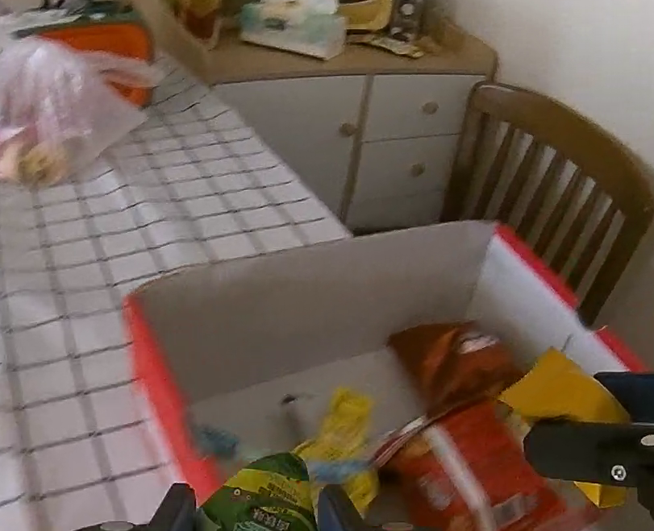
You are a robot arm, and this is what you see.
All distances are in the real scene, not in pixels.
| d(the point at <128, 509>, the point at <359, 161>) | 859 mm |
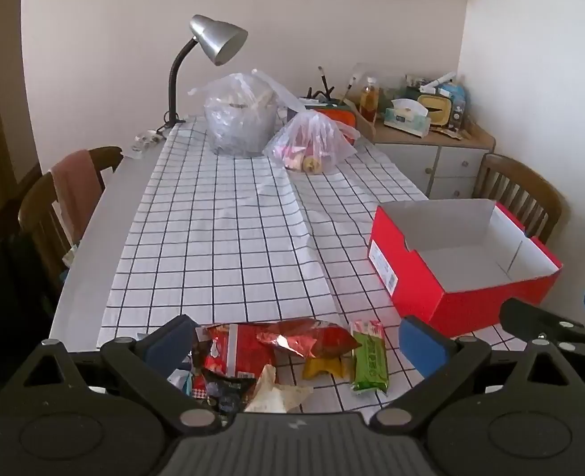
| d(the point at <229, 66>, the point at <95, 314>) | 1001 mm |
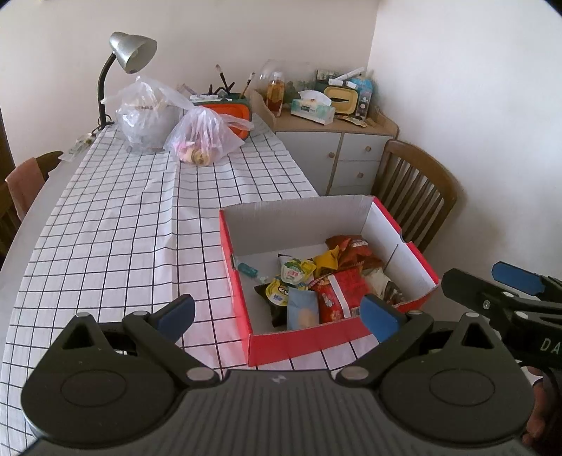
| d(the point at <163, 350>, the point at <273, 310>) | 302 mm |
